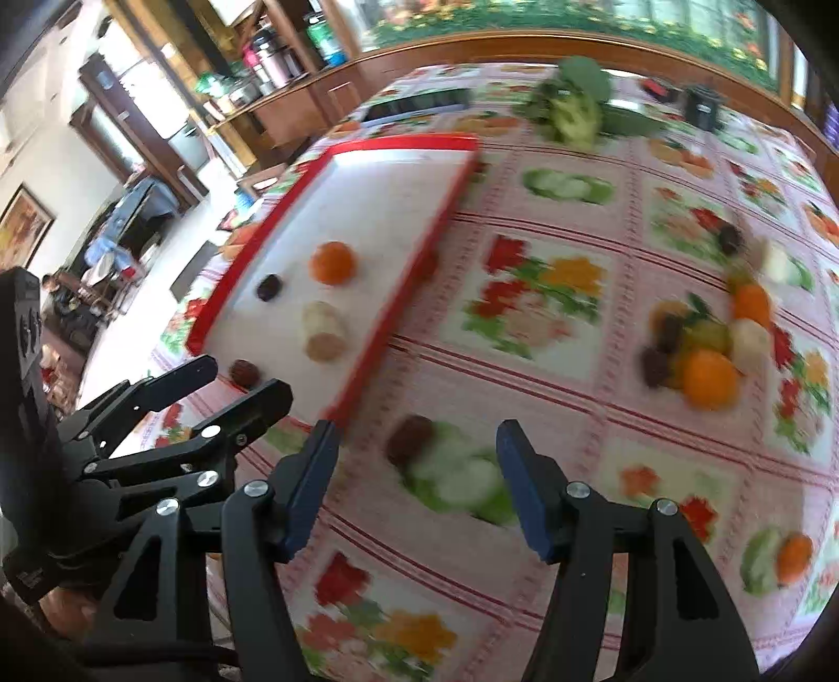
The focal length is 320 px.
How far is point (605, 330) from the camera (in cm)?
17.6
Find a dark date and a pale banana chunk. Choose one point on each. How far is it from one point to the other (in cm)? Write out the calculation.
Dark date: at (410, 436), depth ≈ 18.6 cm
Pale banana chunk: at (324, 331), depth ≈ 20.6 cm
Difference in the image plane ≈ 8.4 cm
Depth difference = 20.6 − 18.6 = 2.0 cm
Distance = √(difference in the image plane² + depth difference²) = √(8.4² + 2.0²) = 8.6 cm
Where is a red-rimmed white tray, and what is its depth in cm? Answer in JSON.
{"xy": [409, 294], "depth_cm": 21.6}
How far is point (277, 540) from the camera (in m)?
0.061
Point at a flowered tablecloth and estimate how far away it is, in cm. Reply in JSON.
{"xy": [550, 294], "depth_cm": 19.9}
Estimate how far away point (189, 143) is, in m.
2.868
